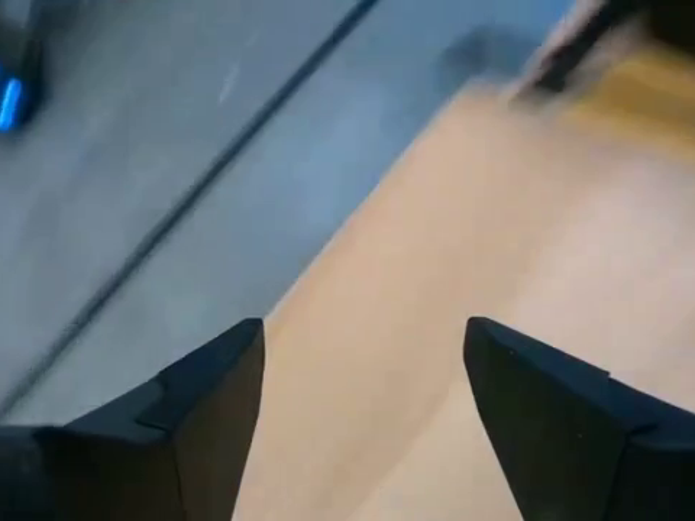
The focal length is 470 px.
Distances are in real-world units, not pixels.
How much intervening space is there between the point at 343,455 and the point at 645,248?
173 mm

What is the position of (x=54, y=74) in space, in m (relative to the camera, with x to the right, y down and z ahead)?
(-1.443, -0.917, 2.194)

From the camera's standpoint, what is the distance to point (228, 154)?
1641mm

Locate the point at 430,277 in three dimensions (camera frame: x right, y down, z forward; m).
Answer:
(0.044, 0.009, 0.253)

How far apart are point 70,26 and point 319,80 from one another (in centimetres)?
160.6

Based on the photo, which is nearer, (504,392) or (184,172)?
(504,392)

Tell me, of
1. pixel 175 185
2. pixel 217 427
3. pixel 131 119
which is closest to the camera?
pixel 217 427

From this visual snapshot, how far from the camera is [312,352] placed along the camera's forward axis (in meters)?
0.255

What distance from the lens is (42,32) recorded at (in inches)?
94.64

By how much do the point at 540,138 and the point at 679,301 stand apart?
0.354ft

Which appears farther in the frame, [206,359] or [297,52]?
[297,52]

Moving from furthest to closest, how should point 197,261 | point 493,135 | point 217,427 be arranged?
point 197,261 > point 493,135 > point 217,427

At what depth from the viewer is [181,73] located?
6.264 ft

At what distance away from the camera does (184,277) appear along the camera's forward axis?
1474mm

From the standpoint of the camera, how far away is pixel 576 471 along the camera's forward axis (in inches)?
2.71

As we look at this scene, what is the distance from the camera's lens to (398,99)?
1527 mm

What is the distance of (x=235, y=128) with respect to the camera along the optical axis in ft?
5.527

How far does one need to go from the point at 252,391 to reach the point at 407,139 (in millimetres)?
1425

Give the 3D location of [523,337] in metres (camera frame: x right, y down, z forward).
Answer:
(0.035, 0.015, 0.096)

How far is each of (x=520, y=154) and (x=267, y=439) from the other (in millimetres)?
207

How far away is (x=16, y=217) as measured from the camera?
72.90 inches

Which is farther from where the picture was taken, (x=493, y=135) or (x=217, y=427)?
(x=493, y=135)

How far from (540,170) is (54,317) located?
1756mm
